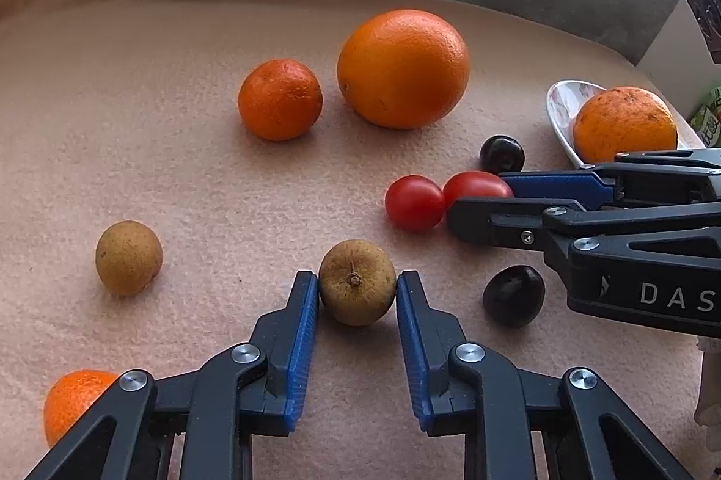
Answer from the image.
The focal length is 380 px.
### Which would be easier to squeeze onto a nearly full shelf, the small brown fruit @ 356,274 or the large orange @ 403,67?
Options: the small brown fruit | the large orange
the small brown fruit

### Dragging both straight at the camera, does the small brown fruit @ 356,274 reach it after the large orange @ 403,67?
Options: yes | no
no

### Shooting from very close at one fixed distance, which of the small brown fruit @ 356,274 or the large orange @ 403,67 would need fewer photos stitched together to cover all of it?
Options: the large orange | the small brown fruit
the small brown fruit

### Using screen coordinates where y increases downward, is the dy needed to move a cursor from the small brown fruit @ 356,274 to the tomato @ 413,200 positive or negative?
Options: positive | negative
negative

